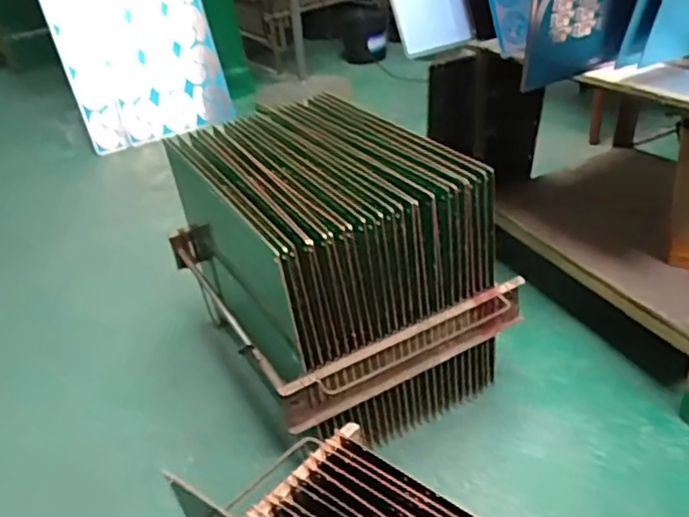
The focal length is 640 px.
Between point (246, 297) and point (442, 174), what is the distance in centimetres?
43.6

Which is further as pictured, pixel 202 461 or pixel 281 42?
pixel 281 42

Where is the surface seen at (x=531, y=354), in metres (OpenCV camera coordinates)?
(0.322, 0.165, 1.100)

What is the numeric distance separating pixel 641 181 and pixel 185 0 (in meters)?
1.40

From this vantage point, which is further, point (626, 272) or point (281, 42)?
point (281, 42)

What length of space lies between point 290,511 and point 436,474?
0.34 metres

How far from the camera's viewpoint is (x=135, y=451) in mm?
1003

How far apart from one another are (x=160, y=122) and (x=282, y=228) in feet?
4.76

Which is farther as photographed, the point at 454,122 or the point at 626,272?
the point at 454,122

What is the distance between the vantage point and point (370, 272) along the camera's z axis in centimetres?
83.1

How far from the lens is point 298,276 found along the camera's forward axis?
78.0 centimetres

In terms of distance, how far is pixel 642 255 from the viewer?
1.06 metres

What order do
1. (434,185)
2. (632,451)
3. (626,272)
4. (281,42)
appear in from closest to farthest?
(434,185) → (632,451) → (626,272) → (281,42)

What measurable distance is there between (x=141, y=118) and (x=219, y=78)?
0.29 m

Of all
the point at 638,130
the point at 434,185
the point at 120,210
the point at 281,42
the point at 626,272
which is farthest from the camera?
the point at 281,42

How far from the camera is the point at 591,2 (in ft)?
2.33

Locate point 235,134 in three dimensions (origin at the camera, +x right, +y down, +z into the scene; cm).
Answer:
(-18.2, -20.8, 106.7)

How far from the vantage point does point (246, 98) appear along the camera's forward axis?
2.30m

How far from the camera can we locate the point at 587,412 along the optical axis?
98.3 centimetres

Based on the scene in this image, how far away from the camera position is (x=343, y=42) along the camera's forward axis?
7.938 feet

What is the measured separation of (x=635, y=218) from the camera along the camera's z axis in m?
1.38

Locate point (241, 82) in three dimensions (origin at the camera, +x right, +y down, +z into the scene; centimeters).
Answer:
(-36.7, -62.4, 226.9)

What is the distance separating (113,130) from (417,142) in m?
1.46
